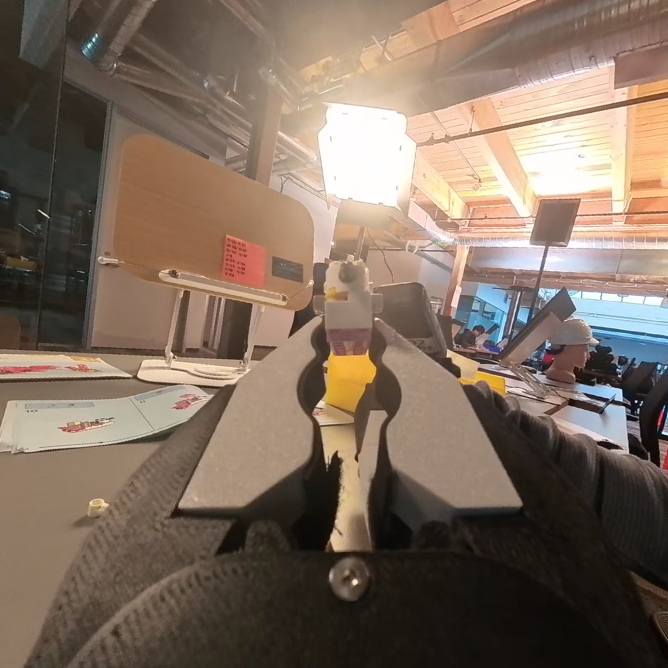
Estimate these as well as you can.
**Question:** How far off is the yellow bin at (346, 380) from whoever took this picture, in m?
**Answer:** It's 0.545 metres away.

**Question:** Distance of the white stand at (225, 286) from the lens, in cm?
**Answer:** 57.5 centimetres or so.

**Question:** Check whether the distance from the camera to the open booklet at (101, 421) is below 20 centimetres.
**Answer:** no

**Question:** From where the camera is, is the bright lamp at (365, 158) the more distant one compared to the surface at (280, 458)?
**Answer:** yes

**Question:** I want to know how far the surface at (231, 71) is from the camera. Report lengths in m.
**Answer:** Around 3.230 metres.

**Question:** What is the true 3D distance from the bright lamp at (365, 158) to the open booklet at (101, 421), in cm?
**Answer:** roughly 90.6 centimetres

